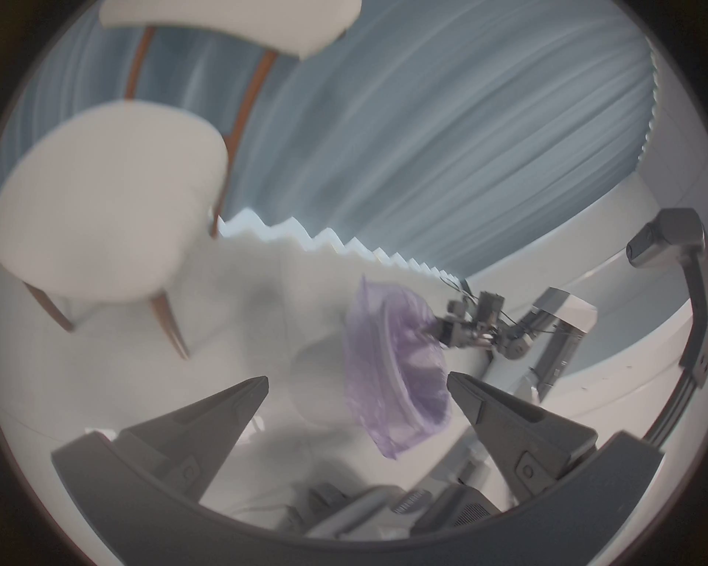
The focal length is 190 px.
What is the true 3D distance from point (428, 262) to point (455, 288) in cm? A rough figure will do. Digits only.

73

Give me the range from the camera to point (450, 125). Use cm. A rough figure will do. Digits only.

51

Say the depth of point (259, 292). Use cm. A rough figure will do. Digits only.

62

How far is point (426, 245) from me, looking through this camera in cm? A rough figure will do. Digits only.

126

